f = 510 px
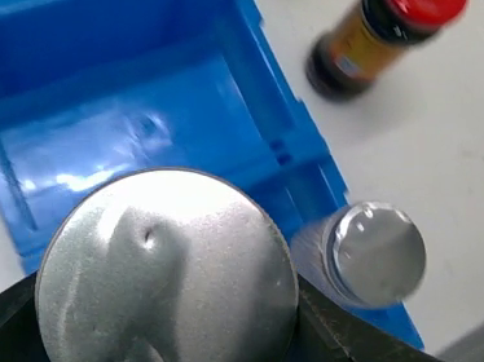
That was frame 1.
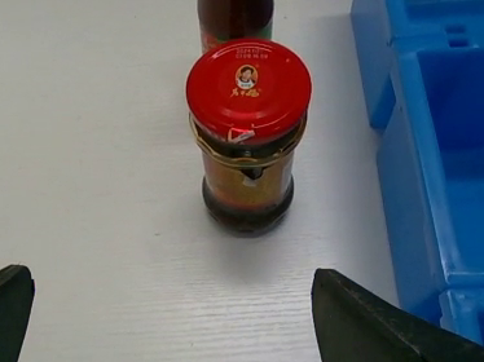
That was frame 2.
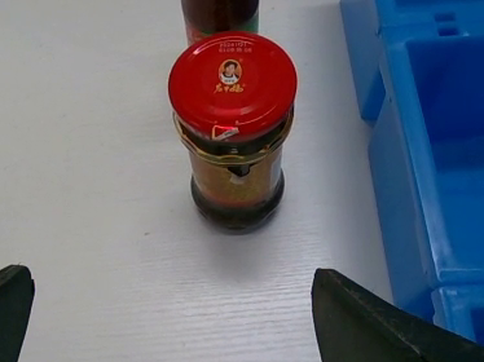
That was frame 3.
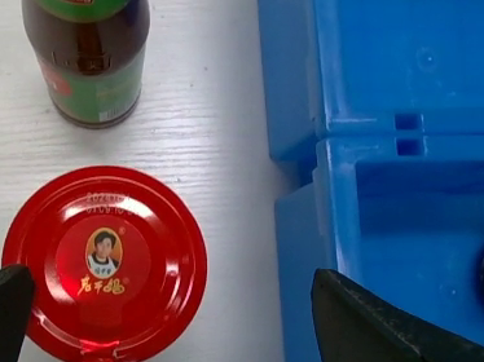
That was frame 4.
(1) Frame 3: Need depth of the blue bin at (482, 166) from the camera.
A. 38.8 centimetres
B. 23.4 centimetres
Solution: A
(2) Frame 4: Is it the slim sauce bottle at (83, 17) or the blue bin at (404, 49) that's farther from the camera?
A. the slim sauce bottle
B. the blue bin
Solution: B
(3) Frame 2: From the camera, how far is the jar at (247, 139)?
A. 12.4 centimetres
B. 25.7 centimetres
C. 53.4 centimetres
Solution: B
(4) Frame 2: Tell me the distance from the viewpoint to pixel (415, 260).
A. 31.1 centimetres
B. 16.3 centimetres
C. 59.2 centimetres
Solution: A
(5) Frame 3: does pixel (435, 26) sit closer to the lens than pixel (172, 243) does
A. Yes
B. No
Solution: A
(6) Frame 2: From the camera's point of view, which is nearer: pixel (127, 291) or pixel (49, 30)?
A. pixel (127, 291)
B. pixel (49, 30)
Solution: A
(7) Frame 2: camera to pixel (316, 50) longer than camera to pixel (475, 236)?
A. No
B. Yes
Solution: B
